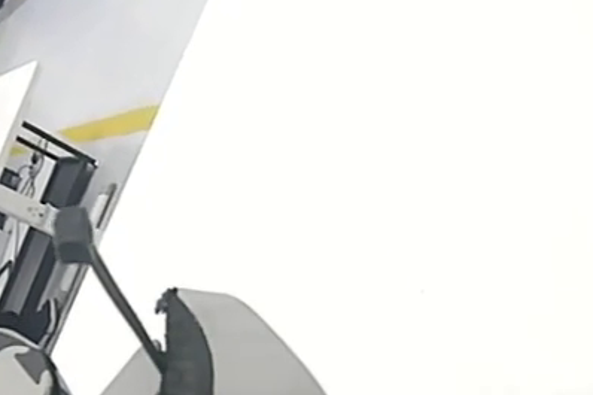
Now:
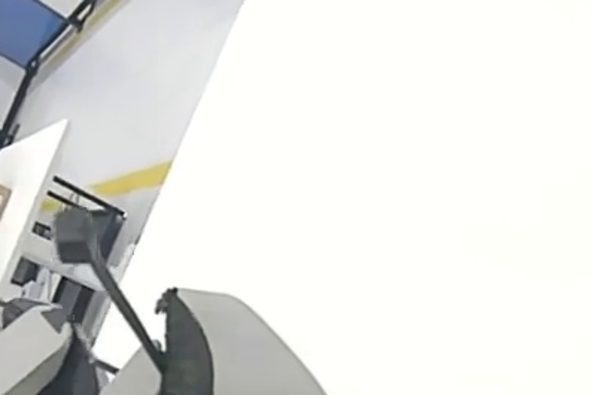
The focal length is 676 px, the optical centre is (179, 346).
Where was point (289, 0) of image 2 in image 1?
out of view
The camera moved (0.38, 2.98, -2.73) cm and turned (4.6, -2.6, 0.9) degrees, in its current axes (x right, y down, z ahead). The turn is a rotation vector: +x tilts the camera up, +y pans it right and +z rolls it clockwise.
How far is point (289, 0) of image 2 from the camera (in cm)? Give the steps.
Match in image 1: out of view, so can't triangulate
Estimated depth ≈ 58.2 cm
